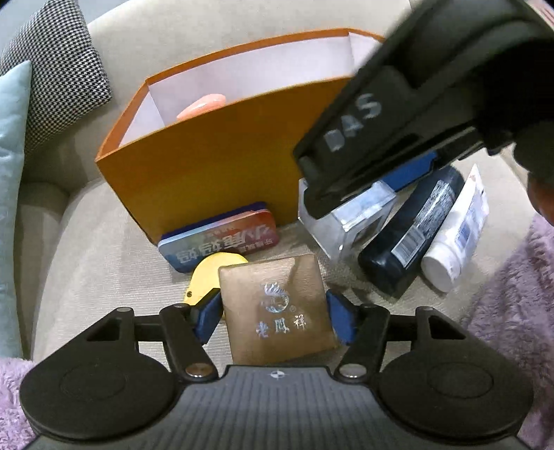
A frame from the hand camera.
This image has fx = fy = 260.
* **deeper of the spot at (x=240, y=327) and the spot at (x=206, y=147):** the spot at (x=206, y=147)
* **deeper of the spot at (x=122, y=219) and the spot at (x=103, y=157):** the spot at (x=122, y=219)
* **deeper of the spot at (x=76, y=345) and the spot at (x=445, y=295):** the spot at (x=445, y=295)
* **the spot at (x=424, y=314) camera range:** 8.5 cm
